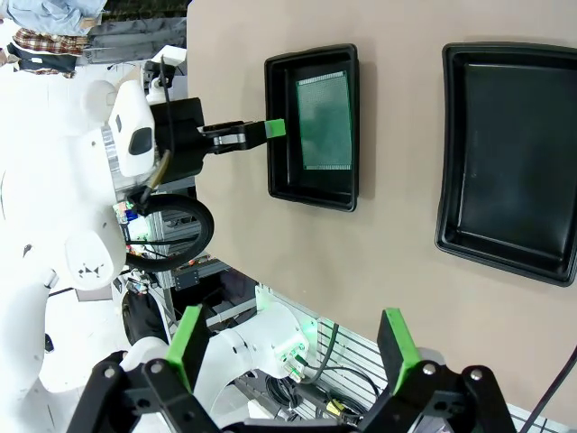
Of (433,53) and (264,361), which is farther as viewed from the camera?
(264,361)

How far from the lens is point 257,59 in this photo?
462 mm

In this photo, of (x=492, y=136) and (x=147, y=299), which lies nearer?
(x=492, y=136)

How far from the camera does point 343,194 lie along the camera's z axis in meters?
0.397

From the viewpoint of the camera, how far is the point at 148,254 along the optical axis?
1.643 metres

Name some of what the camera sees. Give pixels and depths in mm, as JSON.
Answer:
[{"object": "board", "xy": [325, 120], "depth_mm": 391}, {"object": "empty tray", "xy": [509, 162], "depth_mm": 237}, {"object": "loaded tray", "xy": [313, 184], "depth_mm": 433}]

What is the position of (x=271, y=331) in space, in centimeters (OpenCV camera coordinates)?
(-3.9, 25.1, 72.9)

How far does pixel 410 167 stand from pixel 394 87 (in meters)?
0.087

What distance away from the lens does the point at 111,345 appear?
2576 millimetres

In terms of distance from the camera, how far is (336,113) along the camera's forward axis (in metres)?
0.373

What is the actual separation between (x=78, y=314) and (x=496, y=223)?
121.46 inches

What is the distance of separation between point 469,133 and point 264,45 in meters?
0.334

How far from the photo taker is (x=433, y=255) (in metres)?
0.321

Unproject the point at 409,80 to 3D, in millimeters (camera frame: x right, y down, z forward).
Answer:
(125, -147, 293)

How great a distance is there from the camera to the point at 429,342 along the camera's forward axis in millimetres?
343

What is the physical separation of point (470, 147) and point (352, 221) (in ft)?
0.576

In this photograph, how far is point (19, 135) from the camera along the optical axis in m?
2.065

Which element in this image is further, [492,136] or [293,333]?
[293,333]
